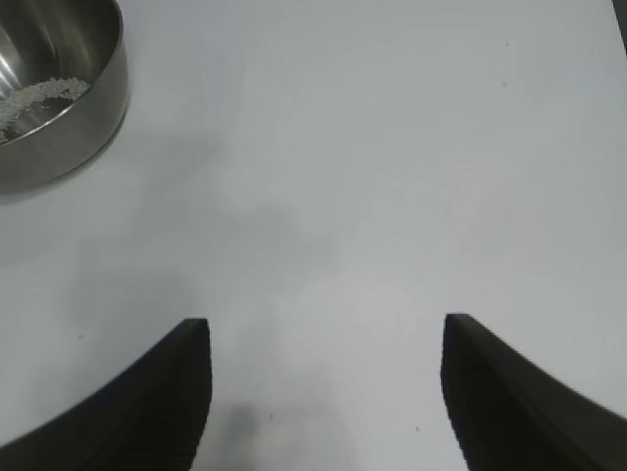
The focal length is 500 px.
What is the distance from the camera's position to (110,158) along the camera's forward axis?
1.179 feet

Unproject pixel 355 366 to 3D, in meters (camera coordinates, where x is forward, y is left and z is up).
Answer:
(0.288, -0.022, -0.081)

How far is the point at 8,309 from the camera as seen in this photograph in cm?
29.9

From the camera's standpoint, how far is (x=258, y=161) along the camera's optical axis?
1.188ft

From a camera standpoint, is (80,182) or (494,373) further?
(80,182)

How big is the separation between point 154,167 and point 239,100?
8.6 centimetres

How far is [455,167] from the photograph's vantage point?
14.35 inches

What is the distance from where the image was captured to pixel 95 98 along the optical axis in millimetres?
307

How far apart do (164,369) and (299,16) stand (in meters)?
0.412

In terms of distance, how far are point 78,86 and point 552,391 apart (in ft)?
1.313

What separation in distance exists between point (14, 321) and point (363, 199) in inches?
8.96

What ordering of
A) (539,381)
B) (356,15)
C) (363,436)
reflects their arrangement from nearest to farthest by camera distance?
(539,381) < (363,436) < (356,15)

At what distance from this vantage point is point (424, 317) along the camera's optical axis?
305mm

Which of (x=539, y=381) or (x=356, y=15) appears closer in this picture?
(x=539, y=381)

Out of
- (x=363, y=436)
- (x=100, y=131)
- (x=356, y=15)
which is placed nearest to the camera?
(x=363, y=436)

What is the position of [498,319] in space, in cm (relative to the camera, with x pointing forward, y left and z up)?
(30.5, -11.0, -5.7)

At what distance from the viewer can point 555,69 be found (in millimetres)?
420

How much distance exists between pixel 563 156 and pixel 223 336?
273 mm

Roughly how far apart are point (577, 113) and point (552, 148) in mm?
46

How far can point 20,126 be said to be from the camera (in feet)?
1.217

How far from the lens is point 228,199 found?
344 mm

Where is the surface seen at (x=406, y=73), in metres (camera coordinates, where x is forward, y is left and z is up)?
(0.413, -0.073, 0.124)
